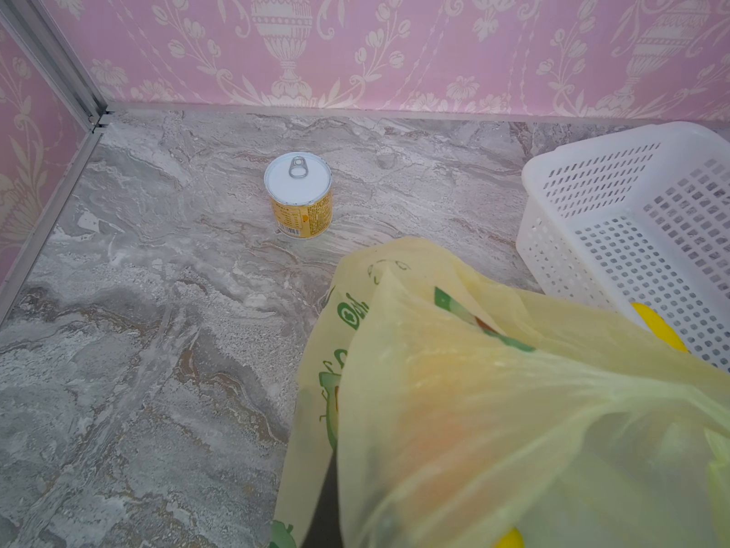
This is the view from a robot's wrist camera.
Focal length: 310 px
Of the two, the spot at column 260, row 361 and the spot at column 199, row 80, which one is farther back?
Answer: the spot at column 199, row 80
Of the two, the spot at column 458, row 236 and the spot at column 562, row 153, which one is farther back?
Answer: the spot at column 458, row 236
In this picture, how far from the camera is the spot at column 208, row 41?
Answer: around 428 mm
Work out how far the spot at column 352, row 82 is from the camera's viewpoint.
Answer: around 486 mm
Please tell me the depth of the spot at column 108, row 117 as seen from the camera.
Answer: around 467 mm
